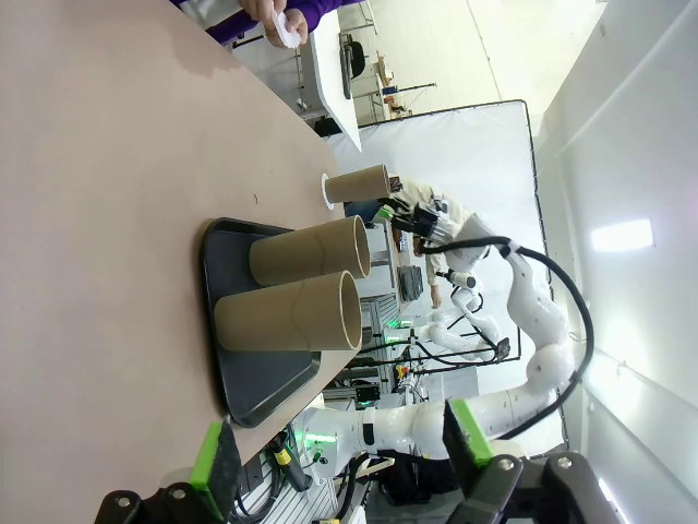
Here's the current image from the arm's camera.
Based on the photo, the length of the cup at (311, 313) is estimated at 16.5 centimetres.
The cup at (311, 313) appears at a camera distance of 38.4 centimetres.
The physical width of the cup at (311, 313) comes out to 7.1 centimetres.
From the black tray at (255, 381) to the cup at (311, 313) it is 18.4 centimetres.
